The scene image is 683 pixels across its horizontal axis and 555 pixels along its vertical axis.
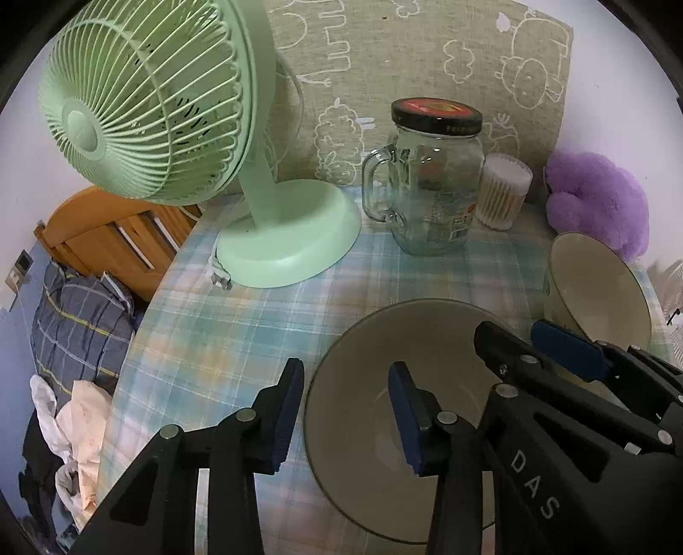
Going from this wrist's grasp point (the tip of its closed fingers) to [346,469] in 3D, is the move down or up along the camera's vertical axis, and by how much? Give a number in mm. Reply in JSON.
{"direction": "down", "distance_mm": 48}

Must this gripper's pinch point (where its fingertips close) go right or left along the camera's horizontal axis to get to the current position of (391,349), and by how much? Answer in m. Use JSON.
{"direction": "right", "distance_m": 0.026}

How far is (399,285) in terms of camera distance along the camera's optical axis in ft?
0.765

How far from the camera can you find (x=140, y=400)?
0.622 ft

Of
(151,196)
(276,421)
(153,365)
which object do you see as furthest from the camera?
(153,365)

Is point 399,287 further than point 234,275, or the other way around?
point 234,275

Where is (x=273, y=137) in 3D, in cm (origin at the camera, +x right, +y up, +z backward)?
(-9.2, 20.9, -28.8)

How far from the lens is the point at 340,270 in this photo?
9.89 inches

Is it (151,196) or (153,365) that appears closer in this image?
(151,196)

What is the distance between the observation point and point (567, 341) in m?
0.099

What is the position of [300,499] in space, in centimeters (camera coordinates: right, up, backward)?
(-3.0, -14.1, -14.1)

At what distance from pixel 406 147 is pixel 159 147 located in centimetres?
16.4

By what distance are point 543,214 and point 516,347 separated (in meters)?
0.306

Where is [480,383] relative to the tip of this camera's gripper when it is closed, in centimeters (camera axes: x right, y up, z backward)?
(8.1, -1.6, -0.3)

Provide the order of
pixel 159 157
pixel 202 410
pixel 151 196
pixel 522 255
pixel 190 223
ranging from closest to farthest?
pixel 159 157 → pixel 151 196 → pixel 202 410 → pixel 522 255 → pixel 190 223

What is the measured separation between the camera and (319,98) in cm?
24.1

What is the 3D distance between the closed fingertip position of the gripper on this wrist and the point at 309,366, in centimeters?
7.7

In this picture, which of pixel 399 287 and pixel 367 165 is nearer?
pixel 367 165

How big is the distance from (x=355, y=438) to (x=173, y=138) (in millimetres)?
181

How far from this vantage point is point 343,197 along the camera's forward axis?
0.287 m

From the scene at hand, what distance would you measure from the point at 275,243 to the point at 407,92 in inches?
8.95

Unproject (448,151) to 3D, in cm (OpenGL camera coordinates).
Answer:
(7.6, 10.7, -15.9)

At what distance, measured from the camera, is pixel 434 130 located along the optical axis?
5.68 inches

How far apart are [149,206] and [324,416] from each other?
471mm

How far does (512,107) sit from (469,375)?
30.3 cm

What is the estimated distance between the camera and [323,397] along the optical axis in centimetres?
12.1

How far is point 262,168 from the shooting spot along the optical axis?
220 mm
